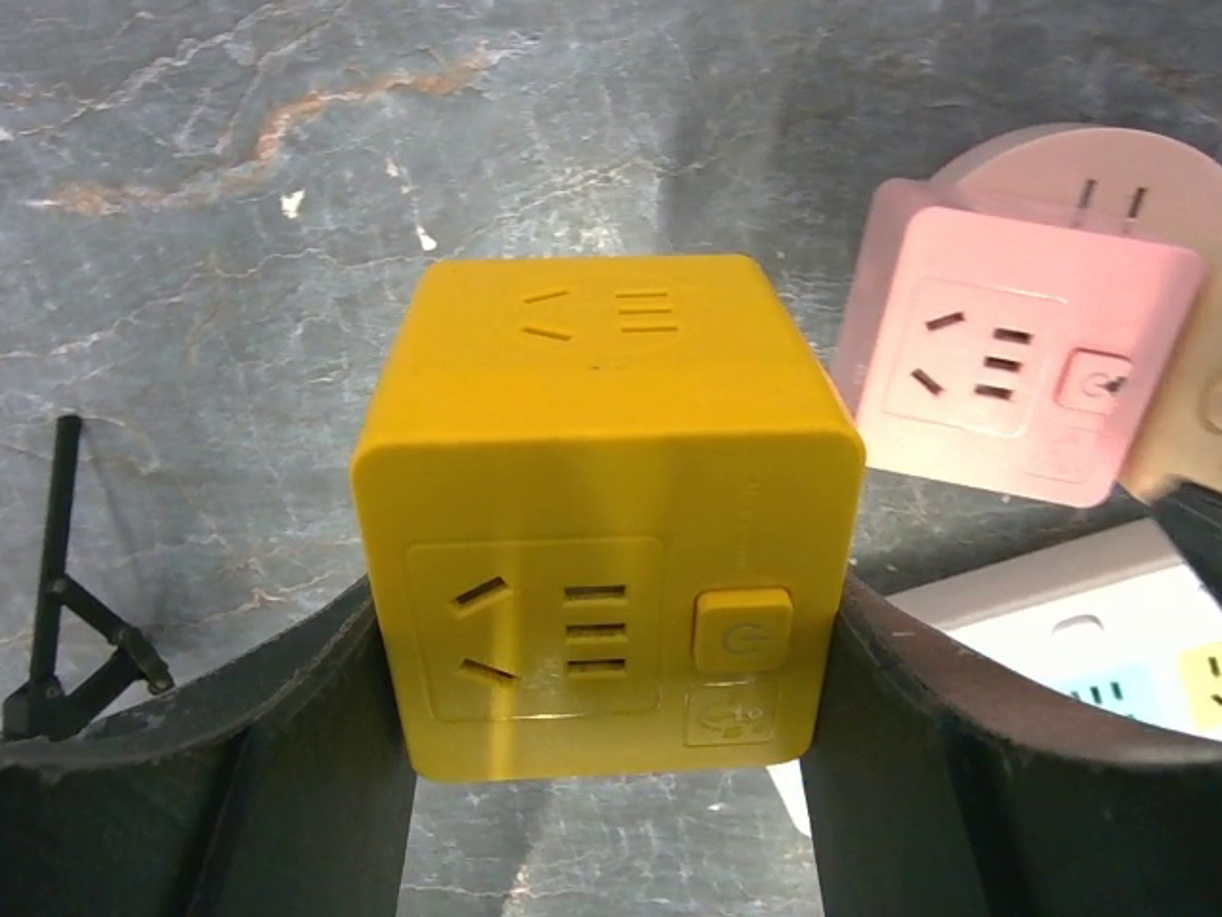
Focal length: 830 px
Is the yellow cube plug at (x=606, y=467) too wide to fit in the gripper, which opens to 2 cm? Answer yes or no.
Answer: Yes.
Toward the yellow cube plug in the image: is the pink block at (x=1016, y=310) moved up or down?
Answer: Down.
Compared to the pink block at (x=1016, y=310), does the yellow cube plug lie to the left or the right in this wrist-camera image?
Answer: Left.
